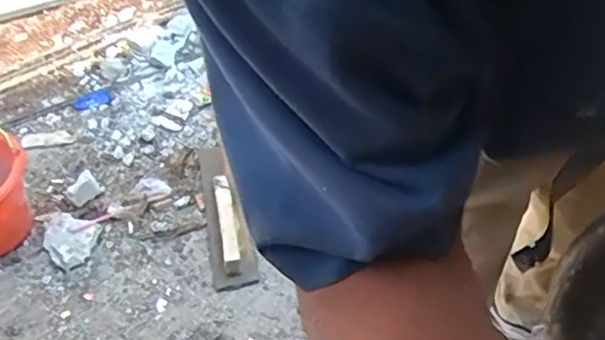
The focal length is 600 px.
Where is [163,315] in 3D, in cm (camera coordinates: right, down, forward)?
(-29.4, 30.7, 127.7)

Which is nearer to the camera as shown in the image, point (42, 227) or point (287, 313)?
point (287, 313)

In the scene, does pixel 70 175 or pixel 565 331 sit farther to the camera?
pixel 70 175

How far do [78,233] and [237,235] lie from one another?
0.377 m

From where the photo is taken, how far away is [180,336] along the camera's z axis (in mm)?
1238

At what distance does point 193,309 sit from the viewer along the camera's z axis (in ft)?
4.212

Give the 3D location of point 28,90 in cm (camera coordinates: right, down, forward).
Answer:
(-81.9, -23.7, 180.5)

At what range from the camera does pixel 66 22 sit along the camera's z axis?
197.0 cm

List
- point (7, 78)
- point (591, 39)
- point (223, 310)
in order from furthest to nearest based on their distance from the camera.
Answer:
point (7, 78)
point (223, 310)
point (591, 39)

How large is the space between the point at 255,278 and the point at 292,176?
107.6 centimetres

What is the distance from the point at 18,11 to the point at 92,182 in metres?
0.859

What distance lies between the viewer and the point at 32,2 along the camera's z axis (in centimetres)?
203.1

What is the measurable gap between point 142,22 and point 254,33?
72.73 inches

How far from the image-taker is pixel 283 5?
199mm

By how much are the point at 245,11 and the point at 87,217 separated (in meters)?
1.330

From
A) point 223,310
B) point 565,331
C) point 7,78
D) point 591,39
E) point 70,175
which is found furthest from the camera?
point 7,78

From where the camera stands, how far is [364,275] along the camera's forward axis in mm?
271

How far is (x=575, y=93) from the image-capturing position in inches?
11.61

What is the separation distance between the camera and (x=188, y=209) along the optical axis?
1442 millimetres

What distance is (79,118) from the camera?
1.717m

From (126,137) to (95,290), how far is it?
0.476 m

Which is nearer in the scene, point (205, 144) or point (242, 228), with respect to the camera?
point (242, 228)

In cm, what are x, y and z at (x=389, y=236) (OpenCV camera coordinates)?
(3.6, 2.8, 25.4)
